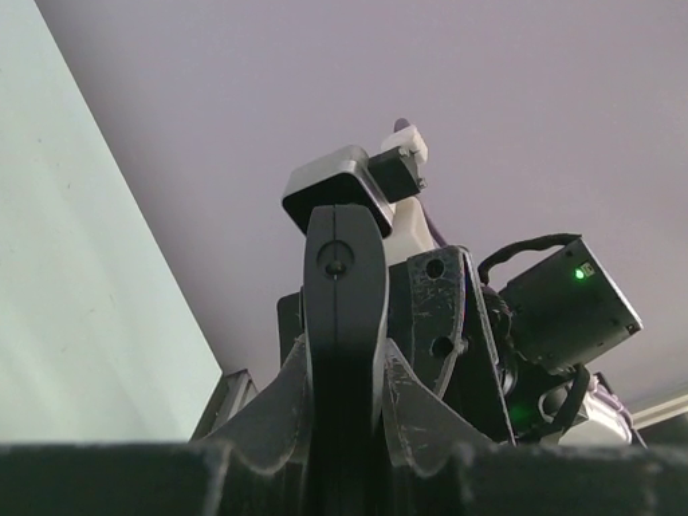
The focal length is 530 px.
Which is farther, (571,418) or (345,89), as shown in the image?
(345,89)

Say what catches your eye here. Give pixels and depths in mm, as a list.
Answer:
- slim black bar [344, 287]: 84 mm

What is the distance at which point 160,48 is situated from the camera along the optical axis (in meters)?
0.68

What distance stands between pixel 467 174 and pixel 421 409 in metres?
0.66

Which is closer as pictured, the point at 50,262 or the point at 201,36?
the point at 50,262

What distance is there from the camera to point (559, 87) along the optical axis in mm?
691

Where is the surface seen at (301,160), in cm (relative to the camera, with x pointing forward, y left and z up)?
(71.8, 5.8, 13.3)

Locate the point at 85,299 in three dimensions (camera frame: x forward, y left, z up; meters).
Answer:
(0.483, 0.237, -0.038)

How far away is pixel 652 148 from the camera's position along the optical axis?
71.2 cm

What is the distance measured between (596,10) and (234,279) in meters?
0.60

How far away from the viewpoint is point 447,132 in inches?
27.85

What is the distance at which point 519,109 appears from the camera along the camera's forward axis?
69.9 cm

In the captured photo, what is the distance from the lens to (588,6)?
664 millimetres

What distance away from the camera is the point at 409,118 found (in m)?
0.70

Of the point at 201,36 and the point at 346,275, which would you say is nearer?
the point at 346,275

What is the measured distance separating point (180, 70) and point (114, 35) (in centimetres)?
9.1

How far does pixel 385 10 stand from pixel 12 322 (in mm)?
548

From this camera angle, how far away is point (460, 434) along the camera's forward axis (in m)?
0.09
